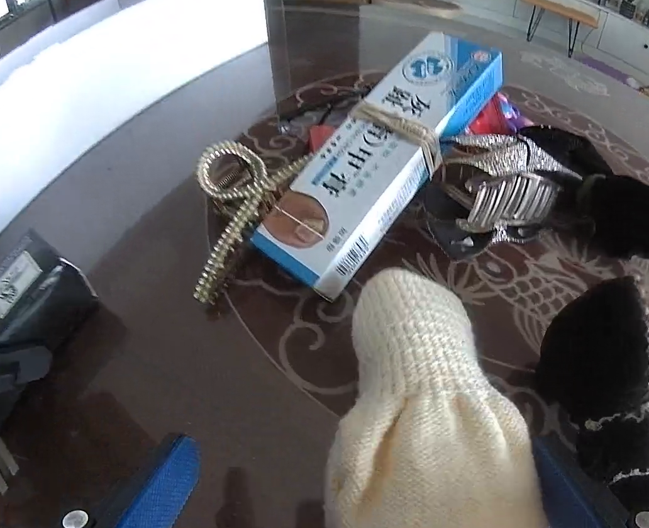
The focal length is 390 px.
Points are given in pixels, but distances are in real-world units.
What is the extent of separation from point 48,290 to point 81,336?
0.03 meters

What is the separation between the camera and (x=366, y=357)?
0.389ft

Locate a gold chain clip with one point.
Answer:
(232, 189)

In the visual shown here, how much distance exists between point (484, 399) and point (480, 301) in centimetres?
7.3

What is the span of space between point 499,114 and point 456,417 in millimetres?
178

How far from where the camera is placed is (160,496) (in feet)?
0.25

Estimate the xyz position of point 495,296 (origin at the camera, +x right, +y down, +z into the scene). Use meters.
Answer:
(0.075, 0.013, 0.158)

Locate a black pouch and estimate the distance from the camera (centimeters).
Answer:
(628, 208), 15.5 centimeters

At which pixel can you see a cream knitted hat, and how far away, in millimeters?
[427,447], 83 millimeters

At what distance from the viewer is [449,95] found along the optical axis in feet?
0.51

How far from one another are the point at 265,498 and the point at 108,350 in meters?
0.10

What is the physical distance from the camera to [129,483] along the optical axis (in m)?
0.07

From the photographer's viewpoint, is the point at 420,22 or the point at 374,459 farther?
the point at 420,22

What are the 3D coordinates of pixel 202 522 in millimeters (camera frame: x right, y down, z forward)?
(-45, 87, 107)

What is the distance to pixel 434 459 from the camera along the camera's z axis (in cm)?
8.1

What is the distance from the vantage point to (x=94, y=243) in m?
0.20

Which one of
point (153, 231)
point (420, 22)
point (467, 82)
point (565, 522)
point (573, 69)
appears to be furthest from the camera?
point (420, 22)

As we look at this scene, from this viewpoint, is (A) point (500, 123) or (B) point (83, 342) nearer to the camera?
(B) point (83, 342)

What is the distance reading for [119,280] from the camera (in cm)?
18.0

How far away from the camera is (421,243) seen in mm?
179
